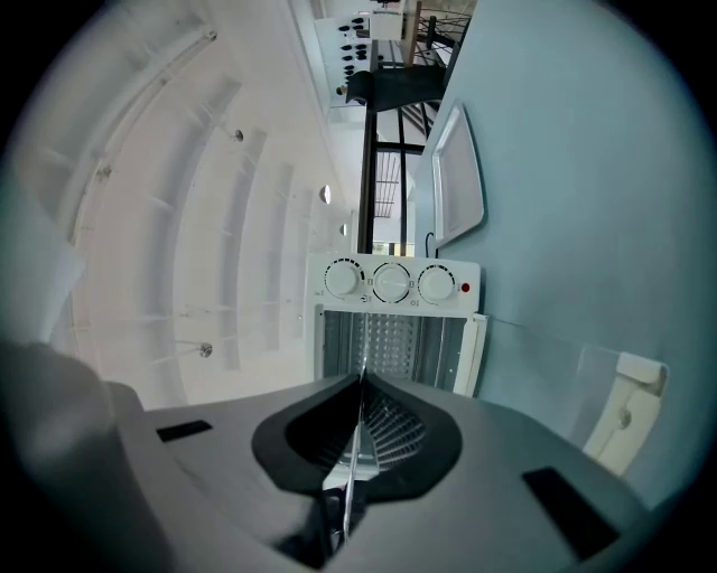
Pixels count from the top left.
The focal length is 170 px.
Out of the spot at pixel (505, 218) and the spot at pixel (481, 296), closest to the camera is the spot at pixel (505, 218).
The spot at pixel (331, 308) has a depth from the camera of 0.233 metres.
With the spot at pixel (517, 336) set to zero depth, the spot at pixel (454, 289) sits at 0.059 metres.
